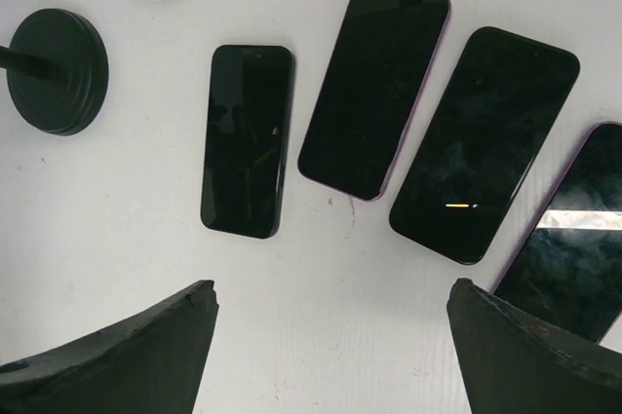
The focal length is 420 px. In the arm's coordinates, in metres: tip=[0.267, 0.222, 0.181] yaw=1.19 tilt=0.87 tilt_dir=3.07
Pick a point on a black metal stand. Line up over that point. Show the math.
Black metal stand: pixel (54, 58)
Spot straight below the gripper: (414, 249)
Gap right in the image ≈ -0.328 m
Gap up in the image ≈ 0.167 m
Image right, in the arm's axes = (cos(yaw), sin(yaw)) = (cos(1.19), sin(1.19)) = (0.372, 0.928)
Image up, in the arm's axes = (-sin(yaw), cos(yaw)) = (-0.928, 0.372)
Move = gap right × image right + gap up × image up = -0.328 × (0.372, 0.928) + 0.167 × (-0.928, 0.372) = (-0.277, -0.242) m
New position = tip + move = (0.267, 0.222) + (-0.277, -0.242) = (-0.010, -0.020) m
Length of the move = √((-0.277)² + (-0.242)²) = 0.368 m
Already lined up (within 0.02 m)? 0.368 ≥ 0.02, so no
